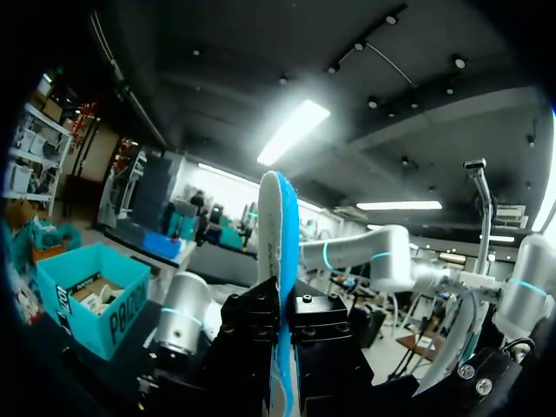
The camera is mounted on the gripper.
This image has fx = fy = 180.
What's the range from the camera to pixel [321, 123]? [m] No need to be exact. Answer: 2.51
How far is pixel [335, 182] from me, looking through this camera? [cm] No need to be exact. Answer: 420
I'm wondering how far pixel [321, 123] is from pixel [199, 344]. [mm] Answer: 2863
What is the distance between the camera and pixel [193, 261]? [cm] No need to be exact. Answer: 139
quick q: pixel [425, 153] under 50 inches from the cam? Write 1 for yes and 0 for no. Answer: 0
